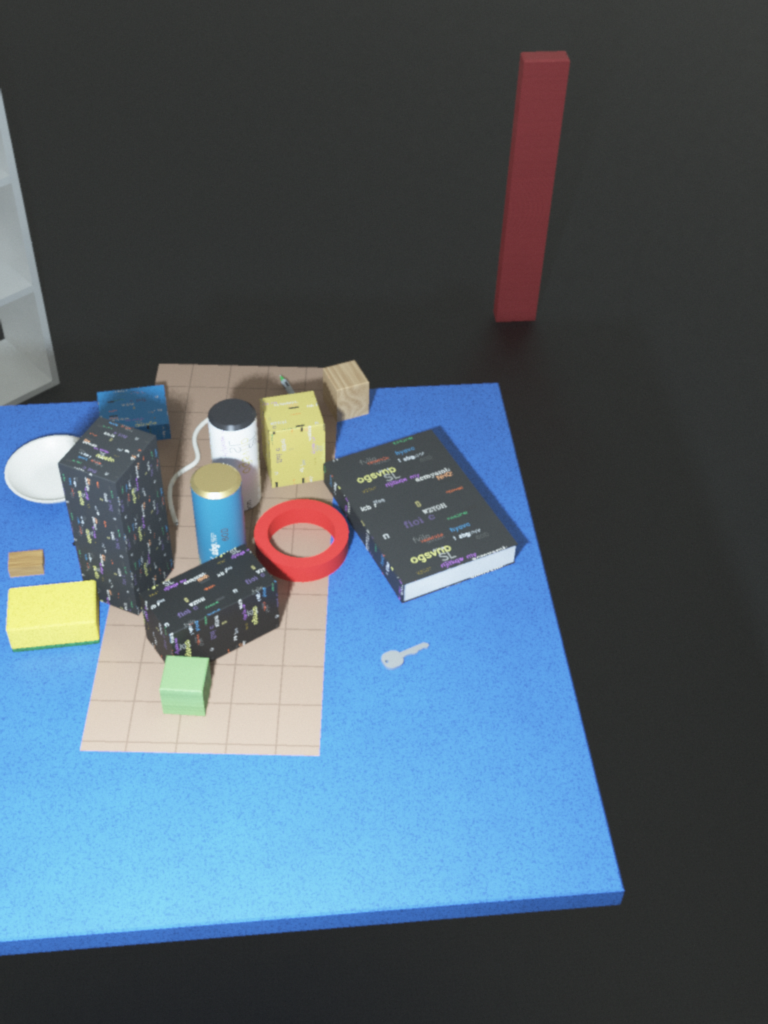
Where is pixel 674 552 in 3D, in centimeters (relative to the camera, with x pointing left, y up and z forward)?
(-59.3, -8.3, 264.2)

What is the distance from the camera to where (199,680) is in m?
1.275

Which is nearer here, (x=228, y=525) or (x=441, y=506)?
(x=228, y=525)

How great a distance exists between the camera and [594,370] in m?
3.042

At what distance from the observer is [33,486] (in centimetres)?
151.2

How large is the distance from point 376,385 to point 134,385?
0.554 m

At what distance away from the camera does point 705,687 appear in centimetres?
240.5

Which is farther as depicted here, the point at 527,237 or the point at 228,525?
the point at 527,237

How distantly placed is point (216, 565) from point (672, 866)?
1.166 m

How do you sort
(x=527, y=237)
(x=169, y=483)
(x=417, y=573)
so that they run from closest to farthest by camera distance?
(x=417, y=573) → (x=169, y=483) → (x=527, y=237)

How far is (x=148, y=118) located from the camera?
3.801 m

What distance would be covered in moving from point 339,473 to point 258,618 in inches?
9.17

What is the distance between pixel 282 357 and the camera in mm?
3047

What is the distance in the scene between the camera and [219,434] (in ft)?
4.617

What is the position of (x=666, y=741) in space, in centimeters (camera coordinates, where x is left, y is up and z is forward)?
(-50.6, -41.1, 232.0)

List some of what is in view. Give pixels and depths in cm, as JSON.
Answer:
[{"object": "book", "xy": [418, 515], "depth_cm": 145.6}, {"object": "block", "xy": [26, 563], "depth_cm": 141.4}]

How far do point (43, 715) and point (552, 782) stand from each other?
1.667ft

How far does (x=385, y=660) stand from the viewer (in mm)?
1347
